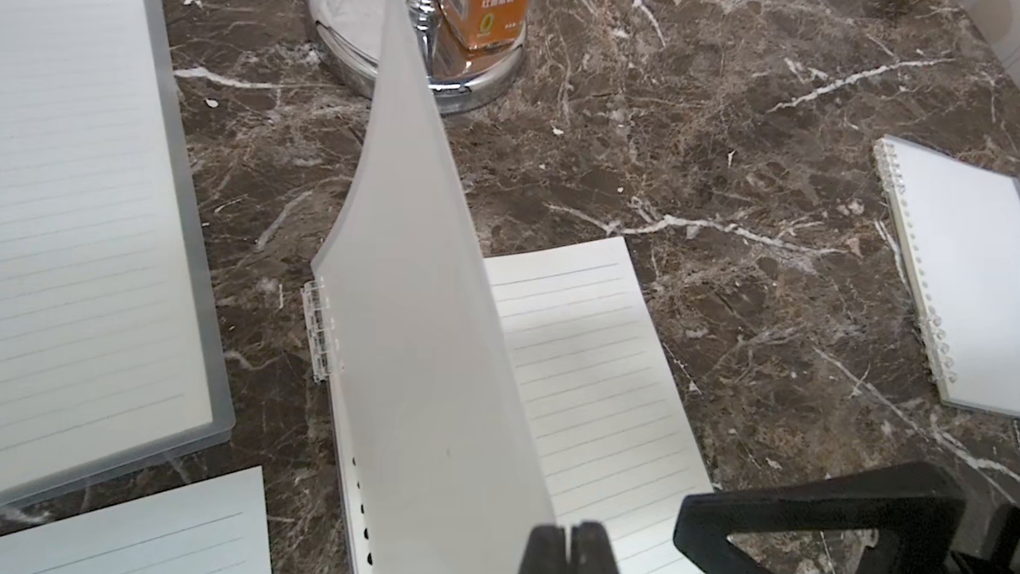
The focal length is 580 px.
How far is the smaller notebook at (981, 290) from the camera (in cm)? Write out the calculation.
Real size ≈ 20.7 cm
Edges: (947, 156), (1014, 416)
Apparent size = √((1014 − 947)² + (416 − 156)²) = 268 px
Depth = focal length × real size / apparent size = 580 × 20.7 / 268 = 44.8 cm
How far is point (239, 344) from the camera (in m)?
0.28
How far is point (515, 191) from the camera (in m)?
0.36
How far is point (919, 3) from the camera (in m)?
0.63
